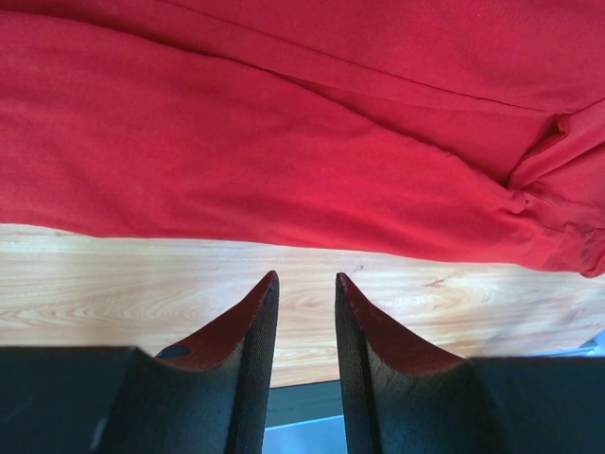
> Under 20 cm from my fingertips to the red cloth at [284, 123]? Reply YES or NO.
YES
